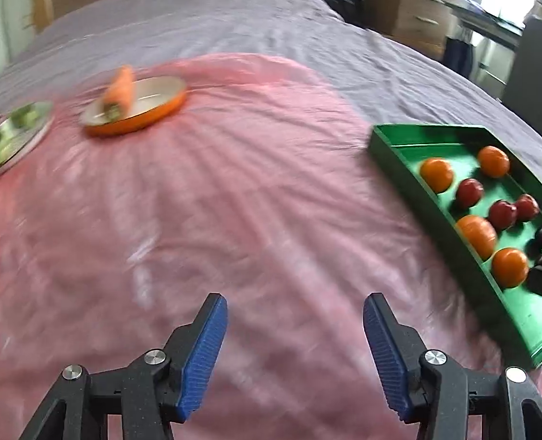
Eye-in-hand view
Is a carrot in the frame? Yep
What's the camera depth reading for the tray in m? About 0.171 metres
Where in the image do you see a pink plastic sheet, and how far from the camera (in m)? (194, 212), 0.238 metres
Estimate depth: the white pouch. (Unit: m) No white pouch in this image
